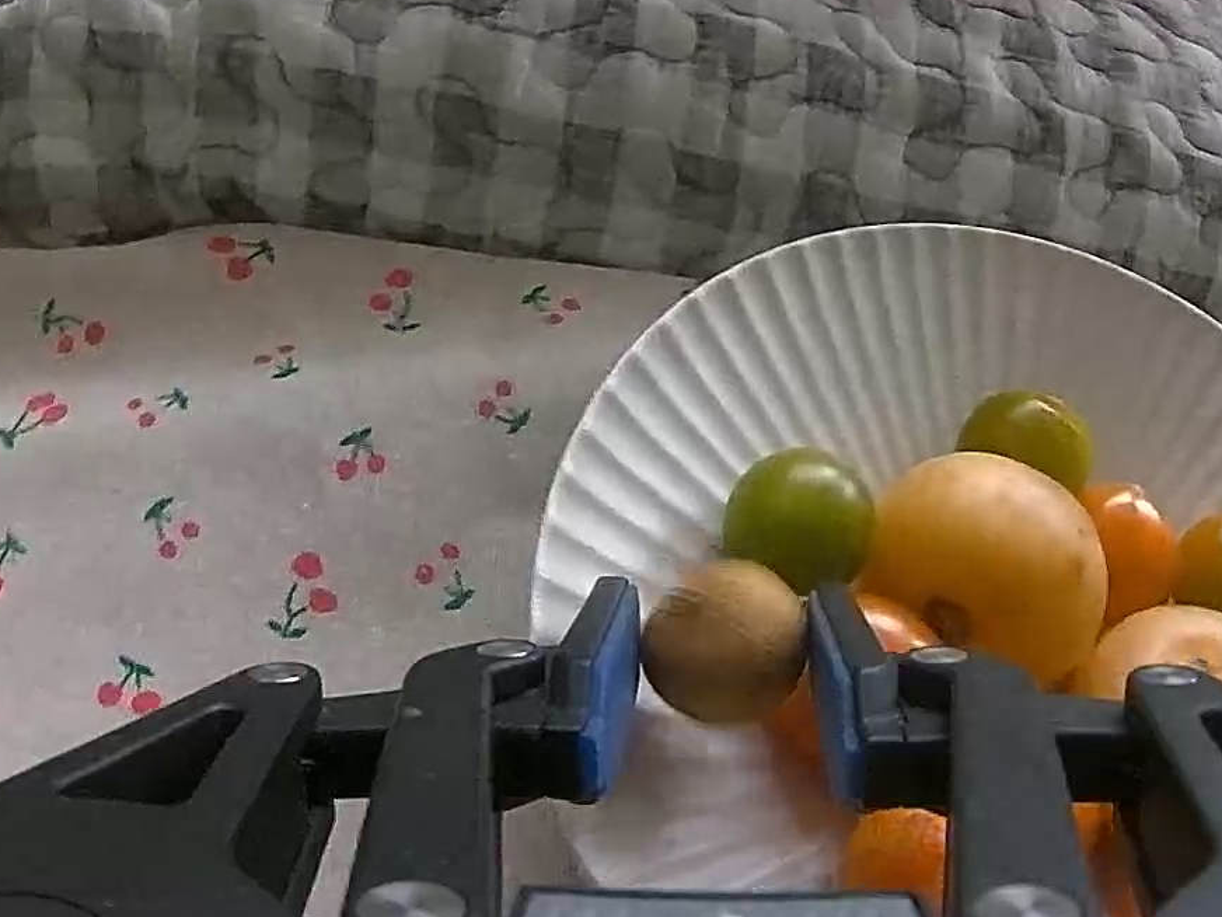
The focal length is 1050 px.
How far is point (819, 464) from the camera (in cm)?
18.9
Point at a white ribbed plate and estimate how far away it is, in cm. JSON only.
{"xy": [858, 347], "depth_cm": 23.0}
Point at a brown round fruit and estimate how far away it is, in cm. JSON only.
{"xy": [725, 637], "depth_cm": 14.1}
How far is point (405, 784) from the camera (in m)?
0.08
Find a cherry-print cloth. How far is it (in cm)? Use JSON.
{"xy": [24, 498], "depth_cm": 18.6}
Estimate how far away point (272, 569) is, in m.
0.20
